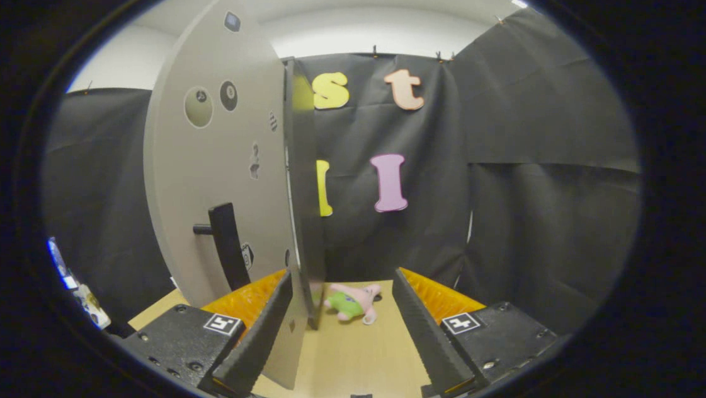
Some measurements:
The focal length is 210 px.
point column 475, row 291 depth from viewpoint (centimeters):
89.3
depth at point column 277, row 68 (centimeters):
35.9
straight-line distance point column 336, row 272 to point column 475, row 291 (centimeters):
81.7
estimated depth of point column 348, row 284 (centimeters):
92.6
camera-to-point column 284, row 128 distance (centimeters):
43.6
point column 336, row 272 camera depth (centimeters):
110.4
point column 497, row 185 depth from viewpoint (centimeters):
78.2
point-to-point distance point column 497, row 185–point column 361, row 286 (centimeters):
83.4
